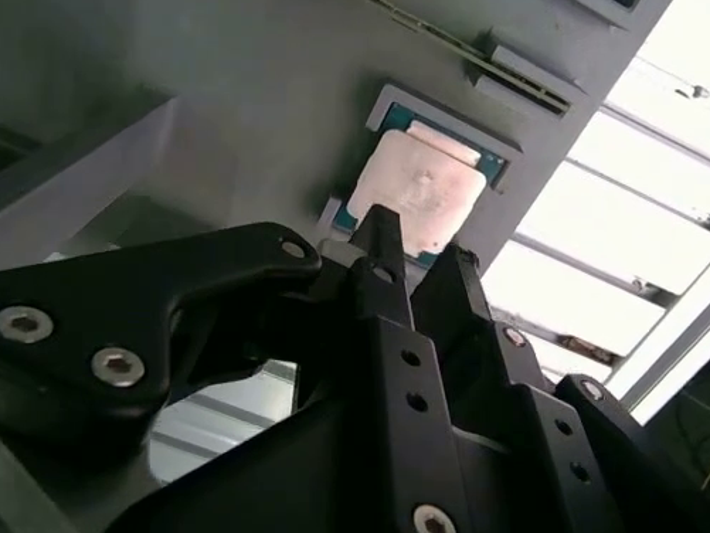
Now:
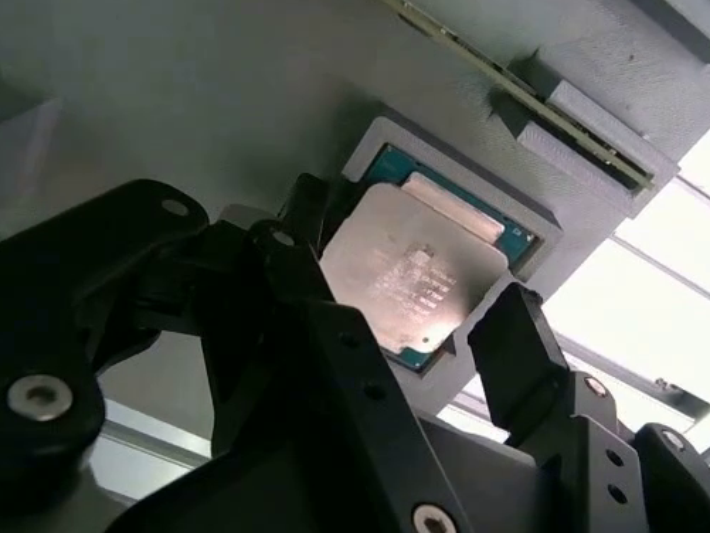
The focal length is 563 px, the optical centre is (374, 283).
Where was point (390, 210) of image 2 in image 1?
[400, 149]
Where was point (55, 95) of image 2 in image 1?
[177, 95]
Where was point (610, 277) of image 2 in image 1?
[574, 193]
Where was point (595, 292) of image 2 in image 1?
[565, 206]
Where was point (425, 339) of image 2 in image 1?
[435, 243]
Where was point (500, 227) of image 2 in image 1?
[478, 155]
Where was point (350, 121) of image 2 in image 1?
[369, 92]
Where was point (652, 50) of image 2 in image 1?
[570, 20]
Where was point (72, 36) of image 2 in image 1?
[187, 54]
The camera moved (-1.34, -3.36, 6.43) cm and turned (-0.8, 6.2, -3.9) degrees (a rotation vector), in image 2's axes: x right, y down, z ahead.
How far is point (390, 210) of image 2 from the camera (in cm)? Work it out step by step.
In image 1: (400, 149)
Lens distortion: small
Corrected for the turn = (400, 149) rotated by (0.8, -6.2, 3.9) degrees = (348, 141)
Disparity in y = 141 - 210 = -69 px
Pixels from centre = 141 - 283 = -142 px
Depth = (focal length * move down - pixels from centre * move ahead) / disparity = (563 * (-3.36) - (-142) * 6.43) / (-69) = (-1891.68 - (-913.06)) / (-69) = -978.62 / (-69) = 14.2 cm
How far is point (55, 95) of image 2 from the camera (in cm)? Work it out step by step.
In image 1: (177, 95)
Lens distortion: small
Corrected for the turn = (177, 95) rotated by (0.8, -6.2, 3.9) degrees = (119, 62)
Disparity in x = 119 - 55 = 64 px
Pixels from centre = 119 - 374 = -255 px
Depth = (focal length * move right - pixels from centre * move ahead) / disparity = (563 * (-1.34) - (-255) * 6.43) / 64 = (-754.42 - (-1639.65)) / 64 = 885.23 / 64 = 13.8 cm
